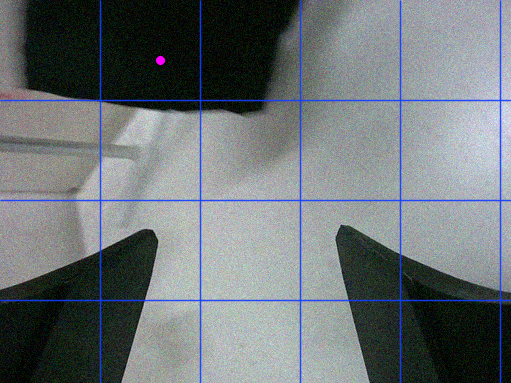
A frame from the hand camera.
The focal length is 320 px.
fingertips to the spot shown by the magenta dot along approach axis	0.156 m
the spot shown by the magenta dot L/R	left
